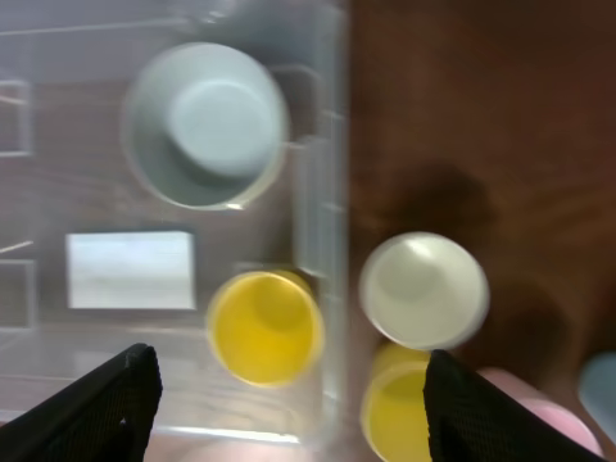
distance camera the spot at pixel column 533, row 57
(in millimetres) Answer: Around 344 millimetres.
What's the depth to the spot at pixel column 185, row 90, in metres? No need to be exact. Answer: Looks like 0.34 metres.
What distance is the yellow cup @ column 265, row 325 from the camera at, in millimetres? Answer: About 360 millimetres from the camera.
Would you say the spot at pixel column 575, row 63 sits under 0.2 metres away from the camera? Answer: no
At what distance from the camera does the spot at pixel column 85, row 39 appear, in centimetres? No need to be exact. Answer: 31 centimetres or so.
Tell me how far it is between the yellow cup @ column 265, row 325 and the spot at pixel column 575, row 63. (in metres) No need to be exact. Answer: Estimated: 0.33 metres.
